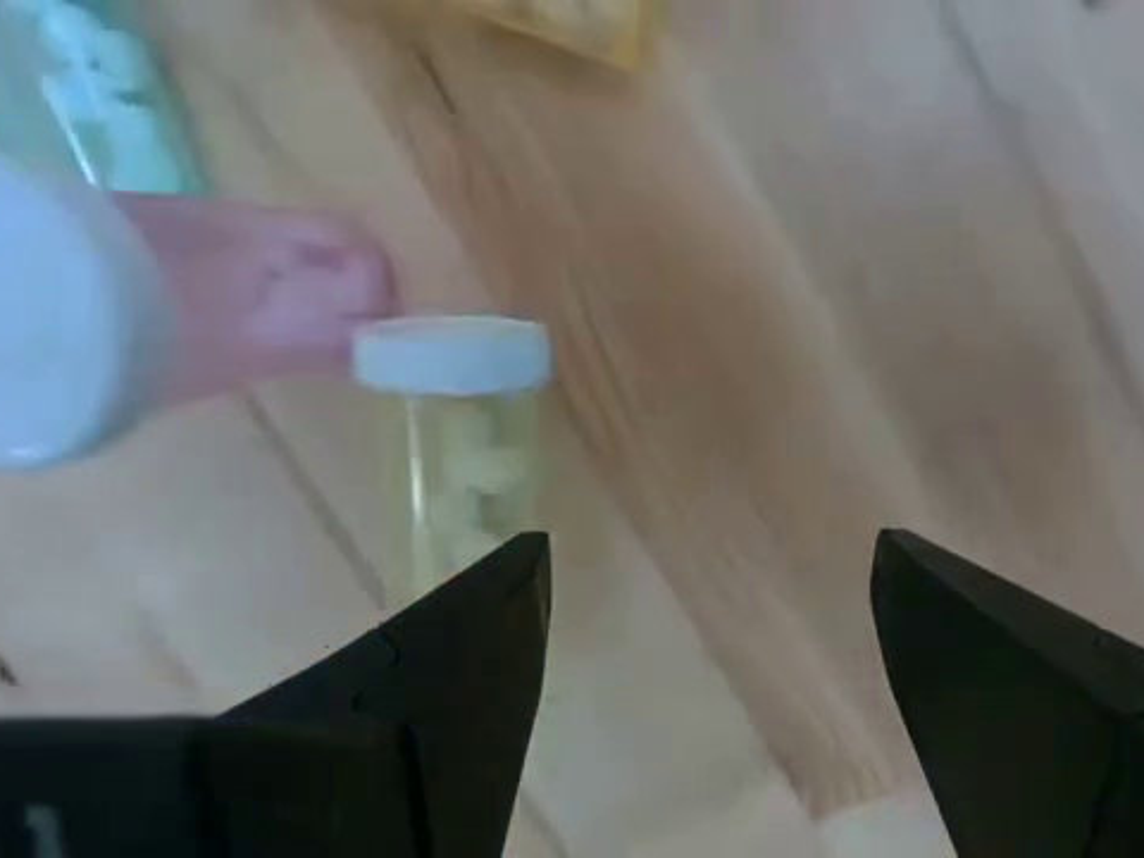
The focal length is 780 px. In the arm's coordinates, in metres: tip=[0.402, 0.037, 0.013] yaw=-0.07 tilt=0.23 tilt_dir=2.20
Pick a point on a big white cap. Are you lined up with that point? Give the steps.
Big white cap: at (86, 301)
Spot straight below the gripper: (722, 524)
Error right in the image ~ -0.051 m
Error up in the image ~ 0.037 m
Image right, in the arm's axes = (cos(yaw), sin(yaw)) = (cos(-0.07), sin(-0.07)) = (0.998, -0.070)
Image up, in the arm's axes = (-sin(yaw), cos(yaw)) = (0.070, 0.998)
Move = error right * image right + error up * image up = -0.051 * (0.998, -0.070) + 0.037 * (0.070, 0.998) = (-0.048, 0.040) m
Target = tip + move = (0.402, 0.037) + (-0.048, 0.040) = (0.354, 0.077) m
Distance to move = sqrt((-0.048)**2 + 0.040**2) = 0.062 m
Lined up (within 0.02 m)? 0.062 >= 0.02, so no
